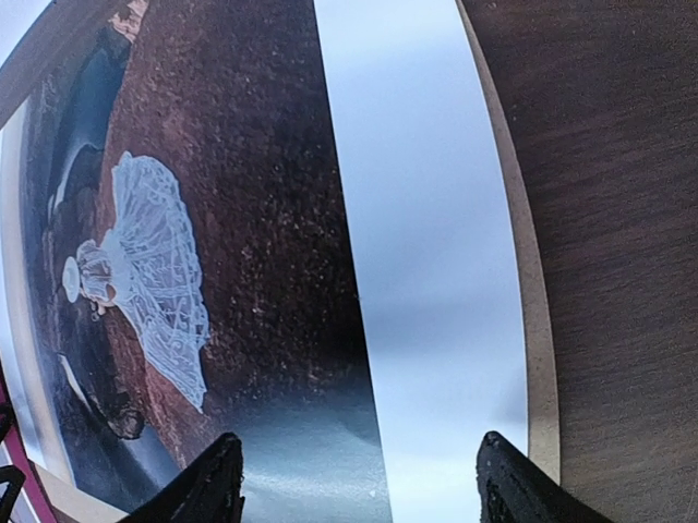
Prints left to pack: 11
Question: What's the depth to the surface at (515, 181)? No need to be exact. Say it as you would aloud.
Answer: Ten centimetres

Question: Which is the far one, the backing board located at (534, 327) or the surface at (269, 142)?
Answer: The surface at (269, 142)

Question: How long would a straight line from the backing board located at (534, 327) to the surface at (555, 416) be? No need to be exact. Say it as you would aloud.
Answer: Three centimetres

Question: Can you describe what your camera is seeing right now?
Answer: I see a picture with a white border and a brown board edge behind it, showing a figure in a wide white lacy dress, lying on a dark wood-grain surface with my two black gripper fingers in front.

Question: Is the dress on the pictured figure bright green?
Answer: No, it's white.

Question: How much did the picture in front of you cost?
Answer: I can't tell its price from the photo.

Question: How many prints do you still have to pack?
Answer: 11 prints.

